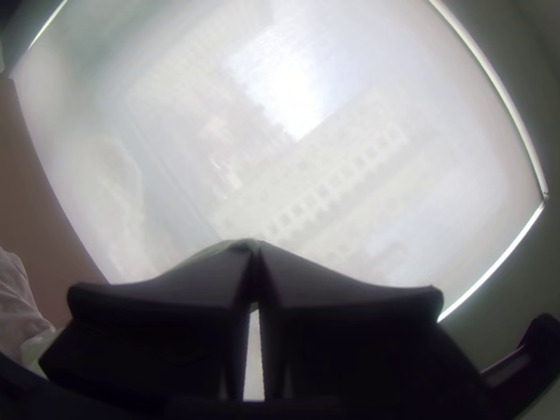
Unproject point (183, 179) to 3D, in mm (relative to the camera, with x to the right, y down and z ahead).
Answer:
(-278, -85, 730)

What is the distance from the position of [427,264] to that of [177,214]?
75.9 centimetres

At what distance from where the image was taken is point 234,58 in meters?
0.654

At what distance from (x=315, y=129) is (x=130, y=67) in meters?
0.625

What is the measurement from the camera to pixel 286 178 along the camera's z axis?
2.314ft

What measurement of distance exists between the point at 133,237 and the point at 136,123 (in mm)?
369

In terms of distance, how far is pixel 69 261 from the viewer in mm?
474

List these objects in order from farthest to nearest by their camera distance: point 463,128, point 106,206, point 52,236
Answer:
point 106,206 → point 463,128 → point 52,236

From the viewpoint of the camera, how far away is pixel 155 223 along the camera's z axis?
2.496ft

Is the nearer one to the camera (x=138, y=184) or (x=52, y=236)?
(x=52, y=236)

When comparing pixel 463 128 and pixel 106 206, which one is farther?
pixel 106 206

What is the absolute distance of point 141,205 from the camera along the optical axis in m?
0.755

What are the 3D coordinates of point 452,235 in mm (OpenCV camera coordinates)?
(520, 91, 684)

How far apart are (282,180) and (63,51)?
1.035 meters

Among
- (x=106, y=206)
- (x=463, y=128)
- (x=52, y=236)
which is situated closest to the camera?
(x=52, y=236)

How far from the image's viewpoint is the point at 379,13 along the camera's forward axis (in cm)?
59.1

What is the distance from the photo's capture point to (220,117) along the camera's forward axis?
691mm

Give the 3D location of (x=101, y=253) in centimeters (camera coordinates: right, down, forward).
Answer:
(-61.8, 17.1, 78.0)

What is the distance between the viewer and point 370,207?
69.7 centimetres

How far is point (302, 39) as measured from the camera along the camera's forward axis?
629 millimetres

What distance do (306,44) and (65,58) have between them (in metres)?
0.937

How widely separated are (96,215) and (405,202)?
986mm

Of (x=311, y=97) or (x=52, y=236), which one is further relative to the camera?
(x=311, y=97)
